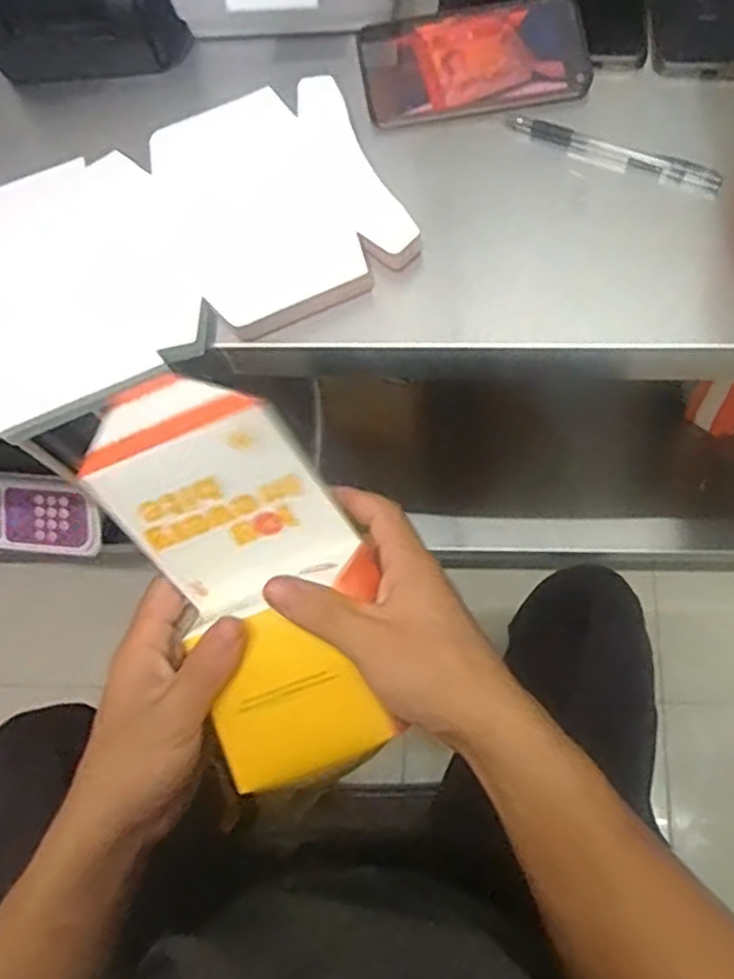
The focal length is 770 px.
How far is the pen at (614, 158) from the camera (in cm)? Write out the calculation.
Opposite edges: (505, 122), (722, 184)
True size across the view: about 16.1 cm
Size in the image = sqrt((722 - 505)^2 + (184 - 122)^2) = 226 px
Depth = focal length * true size / size in the image = 770 * 16.1 / 226 = 54.9 cm
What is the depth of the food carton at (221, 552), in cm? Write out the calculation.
Opposite edges: (152, 378), (352, 768)
True size across the view: about 23.7 cm
Size in the image = sqrt((352 - 152)^2 + (768 - 378)^2) = 438 px
Depth = focal length * true size / size in the image = 770 * 23.7 / 438 = 41.7 cm
